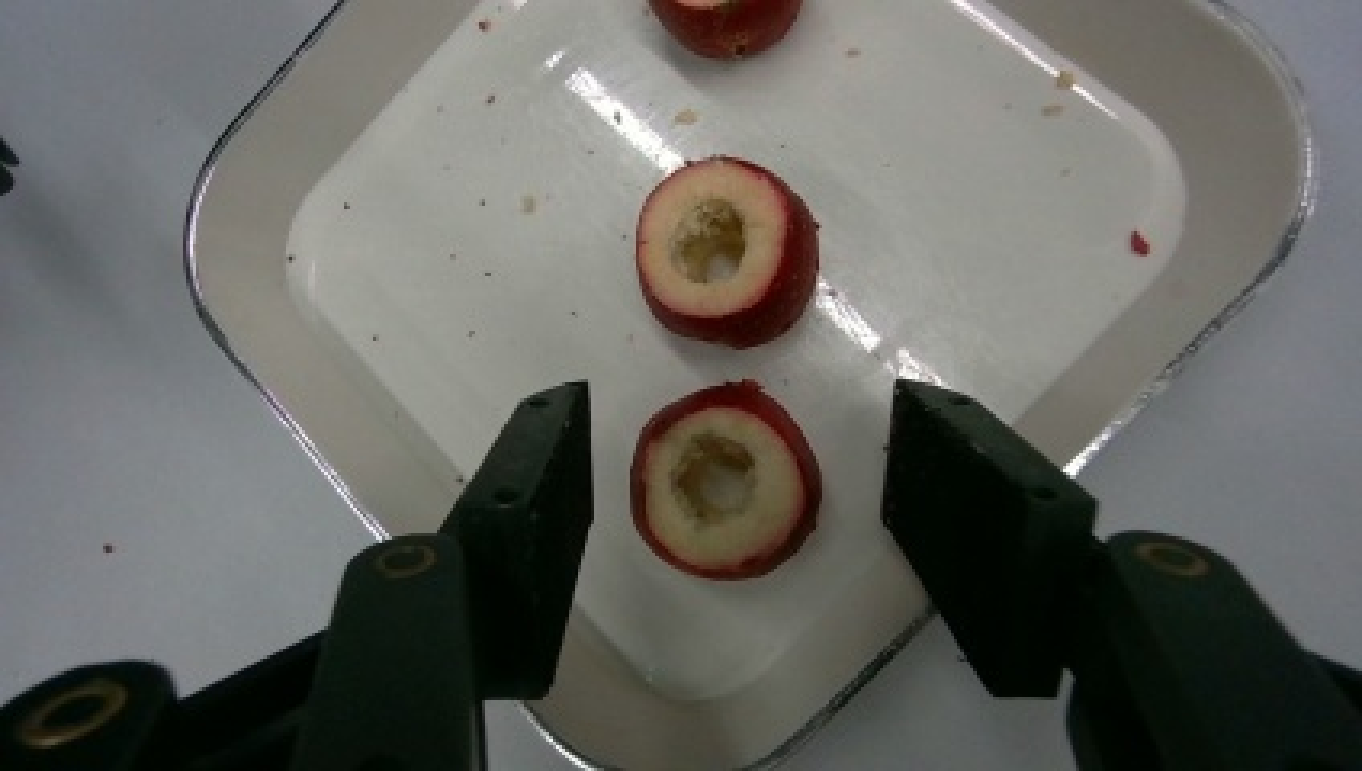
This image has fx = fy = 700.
Question: Robot gripper fingers open to 7 centimeters: is the cored red fruit slice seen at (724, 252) narrow enough to fit between them? Return JSON.
Answer: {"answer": true}

Question: To get the cored red fruit slice over to the white tray seen at (432, 171), would it have to go right or left in the image? Return JSON.
Answer: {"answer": "left"}

